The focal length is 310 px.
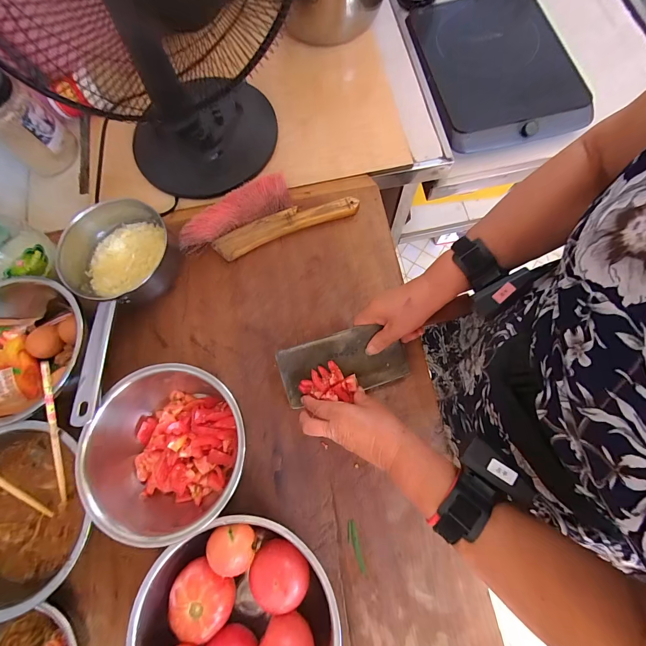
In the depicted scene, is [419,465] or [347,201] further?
[347,201]

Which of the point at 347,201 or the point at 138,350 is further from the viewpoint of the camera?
the point at 347,201

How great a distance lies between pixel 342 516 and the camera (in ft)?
1.370

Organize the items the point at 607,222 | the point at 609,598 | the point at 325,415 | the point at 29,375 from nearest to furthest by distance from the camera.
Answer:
the point at 607,222
the point at 609,598
the point at 325,415
the point at 29,375

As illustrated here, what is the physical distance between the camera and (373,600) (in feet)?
1.277

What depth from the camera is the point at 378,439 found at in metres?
0.344

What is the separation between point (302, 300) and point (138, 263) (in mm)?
267

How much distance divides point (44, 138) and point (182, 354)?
0.472 metres

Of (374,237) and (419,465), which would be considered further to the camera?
(374,237)

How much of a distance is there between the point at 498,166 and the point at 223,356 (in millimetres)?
640

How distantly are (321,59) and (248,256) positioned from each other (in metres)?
0.469

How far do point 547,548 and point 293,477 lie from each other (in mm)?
287

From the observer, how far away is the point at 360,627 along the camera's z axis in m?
0.383

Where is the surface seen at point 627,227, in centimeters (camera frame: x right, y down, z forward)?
(17.2, -5.4, 17.8)

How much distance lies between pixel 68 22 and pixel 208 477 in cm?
56.7

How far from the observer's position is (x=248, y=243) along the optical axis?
1.686ft

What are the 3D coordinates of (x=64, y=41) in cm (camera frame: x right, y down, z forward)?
(-31.2, -34.0, 37.8)

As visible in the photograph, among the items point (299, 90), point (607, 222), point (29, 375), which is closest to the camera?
point (607, 222)

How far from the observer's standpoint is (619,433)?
0.176 metres

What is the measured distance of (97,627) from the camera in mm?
389

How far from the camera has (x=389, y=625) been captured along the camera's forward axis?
1.252 feet

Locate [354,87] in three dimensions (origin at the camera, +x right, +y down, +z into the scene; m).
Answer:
(0.065, -0.477, 0.636)

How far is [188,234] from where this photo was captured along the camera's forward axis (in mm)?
518
